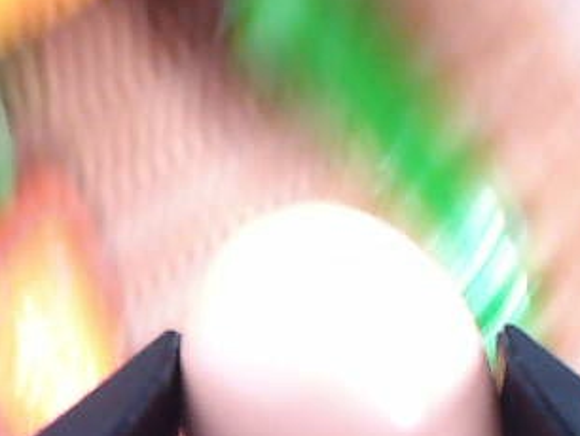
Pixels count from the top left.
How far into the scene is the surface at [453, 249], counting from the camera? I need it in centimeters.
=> 22.1 cm.
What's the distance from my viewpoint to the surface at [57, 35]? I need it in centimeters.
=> 23.2 cm.
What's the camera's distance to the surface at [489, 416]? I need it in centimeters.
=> 11.4 cm.
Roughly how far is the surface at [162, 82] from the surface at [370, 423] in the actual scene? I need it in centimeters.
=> 15.7 cm.
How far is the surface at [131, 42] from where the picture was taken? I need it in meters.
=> 0.239 m.
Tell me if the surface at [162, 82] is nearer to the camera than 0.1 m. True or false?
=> False.
